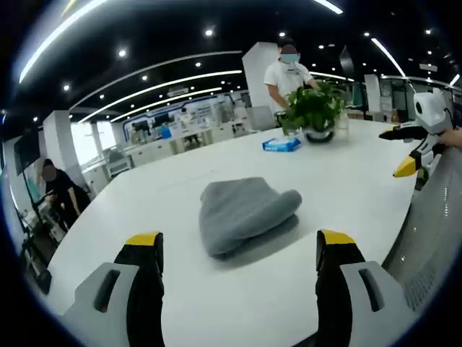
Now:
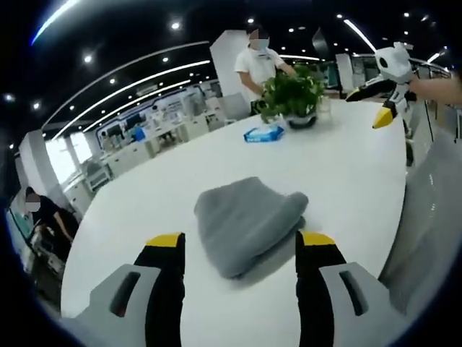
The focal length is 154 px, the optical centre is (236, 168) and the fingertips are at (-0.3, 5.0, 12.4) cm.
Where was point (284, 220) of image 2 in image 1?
[273, 213]
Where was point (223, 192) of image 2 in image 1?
[228, 185]
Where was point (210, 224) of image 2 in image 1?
[209, 209]
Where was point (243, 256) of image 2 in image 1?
[230, 238]
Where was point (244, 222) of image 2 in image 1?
[238, 210]
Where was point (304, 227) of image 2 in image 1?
[298, 224]
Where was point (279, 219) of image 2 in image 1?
[269, 211]
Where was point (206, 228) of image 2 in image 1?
[206, 212]
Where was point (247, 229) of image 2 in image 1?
[239, 216]
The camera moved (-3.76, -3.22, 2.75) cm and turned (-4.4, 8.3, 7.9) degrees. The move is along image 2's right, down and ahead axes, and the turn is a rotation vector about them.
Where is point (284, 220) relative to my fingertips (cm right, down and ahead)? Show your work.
Match in image 1: (273, 213)
Lens distortion: small
Corrected for the turn = (273, 213) rotated by (4.4, -8.3, -7.9) degrees = (254, 196)
Shift in x = 254 - 284 = -30 px
Pixels from centre = 254 - 236 = 18 px
Depth = (focal length * move right - pixels from centre * move ahead) / shift = (154 * (-3.76) - 18 * 2.75) / (-30) = (-579.04 - 49.5) / (-30) = -628.54 / (-30) = 21.0 cm
Right of the camera: about 7.0 cm
Down from the camera: about 7.6 cm
Offset = (right, down, depth) - fingertips = (7.0, 7.6, 21.0) - (-0.3, 5.0, 12.4) = (7.3, 2.6, 8.6) cm
Between the fingers? no
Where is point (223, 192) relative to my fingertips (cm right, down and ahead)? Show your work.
Match in image 1: (228, 185)
Lens distortion: small
Corrected for the turn = (228, 185) rotated by (4.4, -8.3, -7.9) degrees = (207, 176)
Shift in x = 207 - 223 = -16 px
Pixels from centre = 207 - 236 = -29 px
Depth = (focal length * move right - pixels from centre * move ahead) / shift = (154 * (-3.76) - (-29) * 2.75) / (-16) = (-579.04 - (-79.75)) / (-16) = -499.29 / (-16) = 31.2 cm
Right of the camera = (x - centre x) * depth / focal length = (223 - 236) * 31.2 / 154 = -2.6 cm
Down from the camera = (y - centre y) * depth / focal length = (192 - 168) * 31.2 / 154 = 4.9 cm
Offset = (right, down, depth) - fingertips = (-2.6, 4.9, 31.2) - (-0.3, 5.0, 12.4) = (-2.3, -0.1, 18.8) cm
Between the fingers? no
